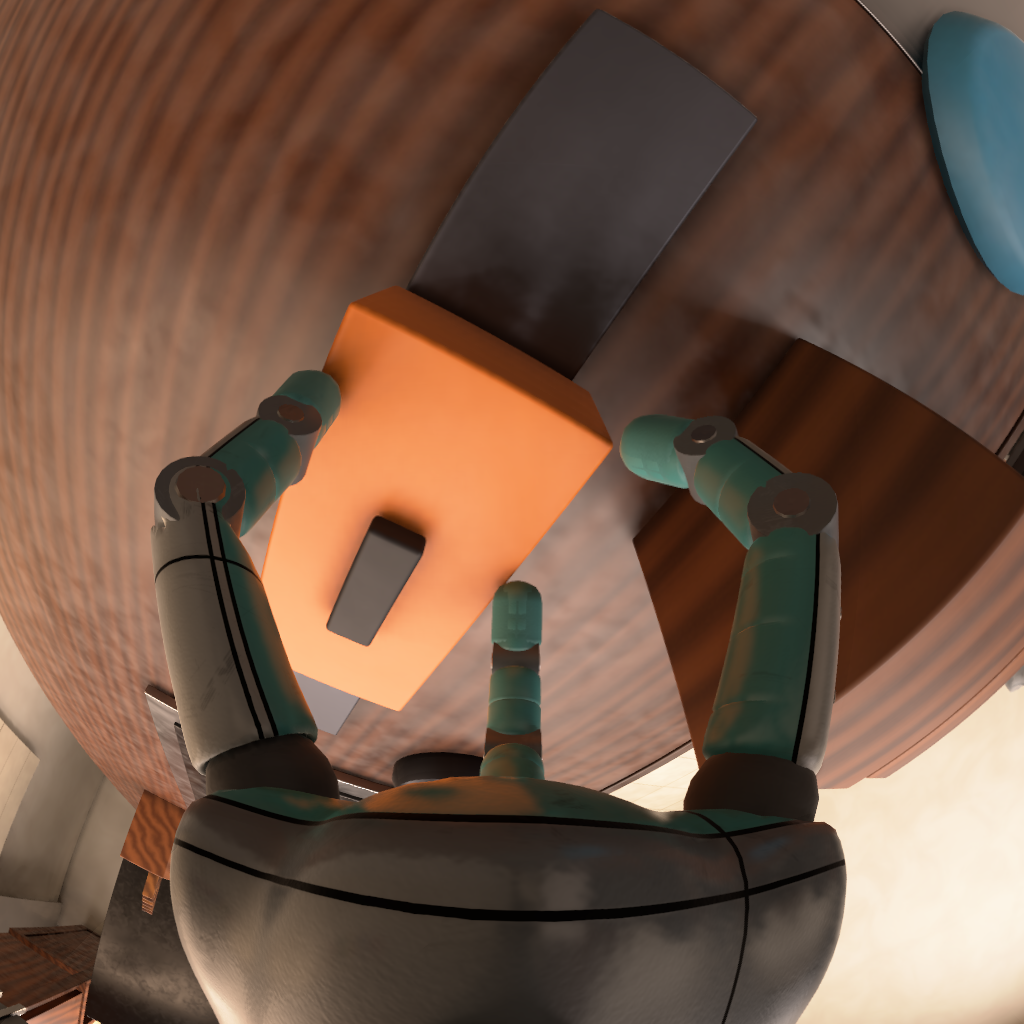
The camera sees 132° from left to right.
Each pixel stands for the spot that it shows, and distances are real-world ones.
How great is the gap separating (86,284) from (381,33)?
0.666 ft

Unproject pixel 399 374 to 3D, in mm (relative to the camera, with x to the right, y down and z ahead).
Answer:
(-32, -39, 118)

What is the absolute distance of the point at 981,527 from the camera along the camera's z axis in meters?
0.07

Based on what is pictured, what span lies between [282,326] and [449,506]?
0.399ft

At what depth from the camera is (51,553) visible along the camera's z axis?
0.26 meters

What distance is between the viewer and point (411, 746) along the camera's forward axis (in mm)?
382

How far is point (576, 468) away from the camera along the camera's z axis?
135 mm

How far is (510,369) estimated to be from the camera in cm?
13.1

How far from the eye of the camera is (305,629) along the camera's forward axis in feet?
0.59

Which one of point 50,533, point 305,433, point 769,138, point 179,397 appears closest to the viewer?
point 305,433

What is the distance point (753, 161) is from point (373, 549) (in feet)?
0.72

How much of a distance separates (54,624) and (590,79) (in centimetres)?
69.4

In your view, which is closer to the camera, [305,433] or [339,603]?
[305,433]

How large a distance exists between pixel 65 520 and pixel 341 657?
0.30 m

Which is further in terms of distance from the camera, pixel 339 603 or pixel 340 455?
pixel 339 603

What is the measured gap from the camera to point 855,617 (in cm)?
10.2

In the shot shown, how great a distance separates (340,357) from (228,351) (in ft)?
0.37

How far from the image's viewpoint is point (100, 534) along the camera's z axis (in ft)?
0.80

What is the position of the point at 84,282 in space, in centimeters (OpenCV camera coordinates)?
(-24.1, -12.9, 14.3)

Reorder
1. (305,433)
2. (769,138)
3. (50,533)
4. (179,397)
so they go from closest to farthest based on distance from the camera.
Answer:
(305,433), (769,138), (179,397), (50,533)

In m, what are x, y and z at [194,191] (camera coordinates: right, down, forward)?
(-0.146, -0.148, 0.130)

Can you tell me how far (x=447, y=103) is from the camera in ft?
0.40

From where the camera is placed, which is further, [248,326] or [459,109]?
[248,326]
